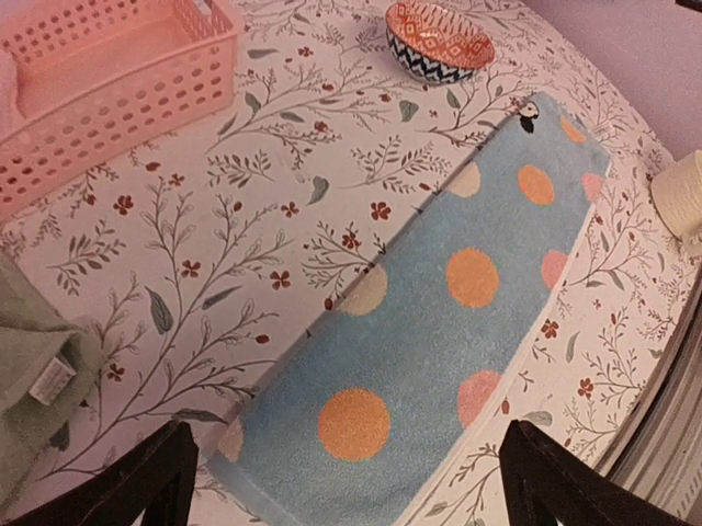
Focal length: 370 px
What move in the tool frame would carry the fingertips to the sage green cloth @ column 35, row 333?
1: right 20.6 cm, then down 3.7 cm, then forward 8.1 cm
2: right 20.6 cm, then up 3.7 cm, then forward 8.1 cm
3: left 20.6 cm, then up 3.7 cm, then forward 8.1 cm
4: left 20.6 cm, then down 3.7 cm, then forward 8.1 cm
4
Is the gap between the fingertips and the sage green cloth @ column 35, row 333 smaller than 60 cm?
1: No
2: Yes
2
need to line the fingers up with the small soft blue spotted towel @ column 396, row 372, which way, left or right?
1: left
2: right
2
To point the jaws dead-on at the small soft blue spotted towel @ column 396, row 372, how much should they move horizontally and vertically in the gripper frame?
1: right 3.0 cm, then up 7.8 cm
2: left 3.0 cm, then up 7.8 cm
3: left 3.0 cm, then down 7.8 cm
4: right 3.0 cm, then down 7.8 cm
4
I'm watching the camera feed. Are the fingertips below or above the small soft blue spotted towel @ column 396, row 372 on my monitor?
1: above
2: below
2
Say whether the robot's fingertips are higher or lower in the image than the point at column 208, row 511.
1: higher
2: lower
1
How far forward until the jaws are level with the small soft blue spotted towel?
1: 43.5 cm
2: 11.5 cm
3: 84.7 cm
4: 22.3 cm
2
